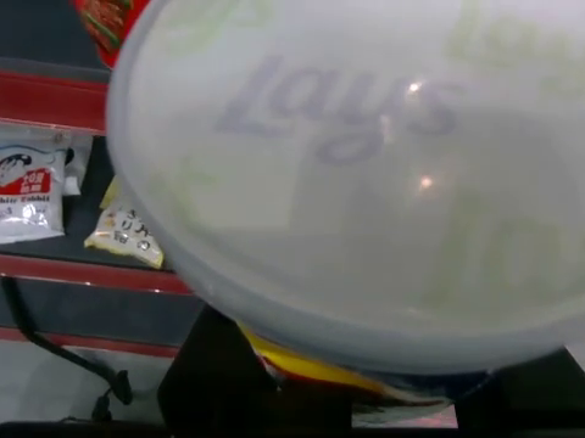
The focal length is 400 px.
Quick sanity check: the surface at <171, 314> more than 50 centimetres out from the camera?
yes
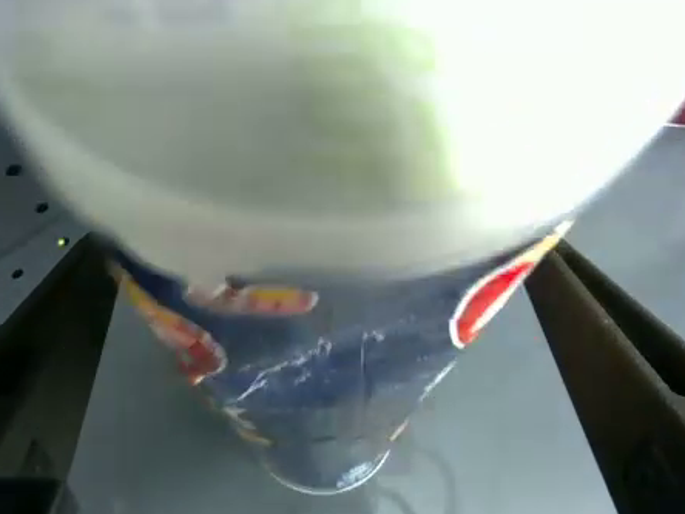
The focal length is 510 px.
Quick sanity check: the surface at <30, 414> more than 20 centimetres out from the camera?
no
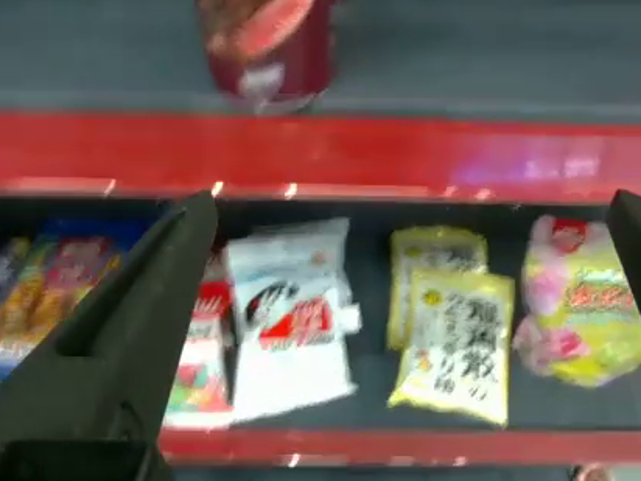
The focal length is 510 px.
Quick sanity check: the maroon can at <271, 16> more than 11 centimetres out from the camera?
yes
